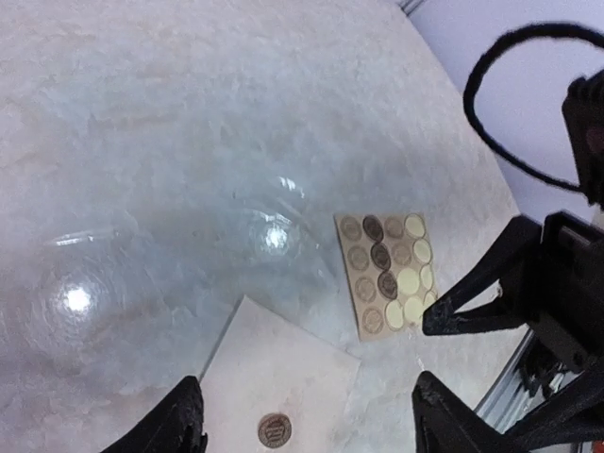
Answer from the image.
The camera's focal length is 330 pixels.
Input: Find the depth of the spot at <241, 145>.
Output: about 272 millimeters
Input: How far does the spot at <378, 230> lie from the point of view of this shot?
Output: about 317 millimeters
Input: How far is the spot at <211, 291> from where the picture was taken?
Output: about 217 millimeters
